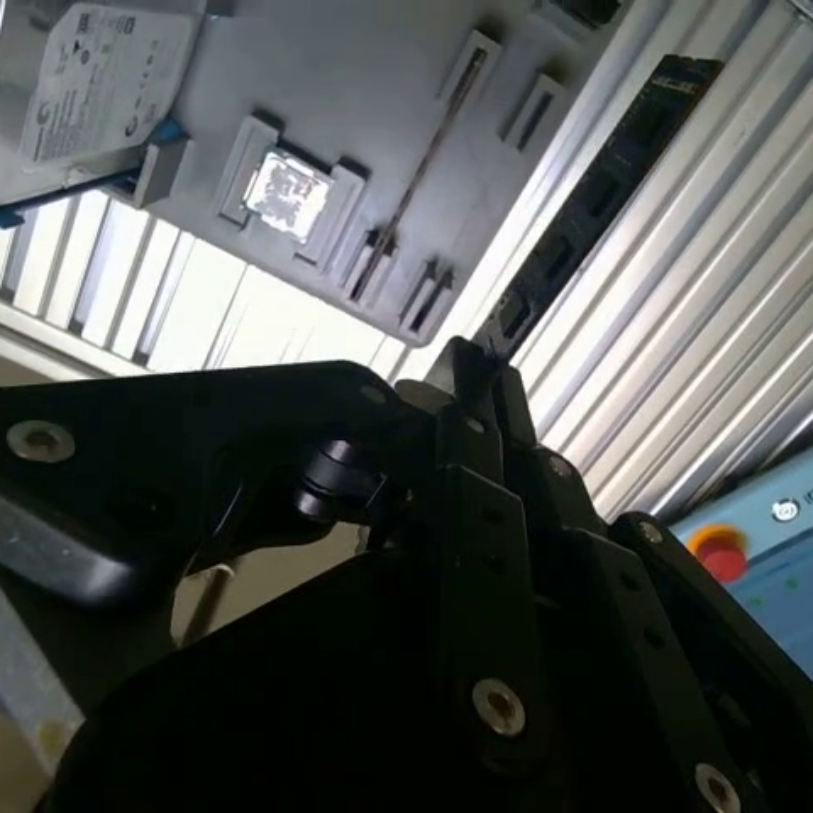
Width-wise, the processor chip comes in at 0.04 meters.
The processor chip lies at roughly 0.34 meters from the camera.
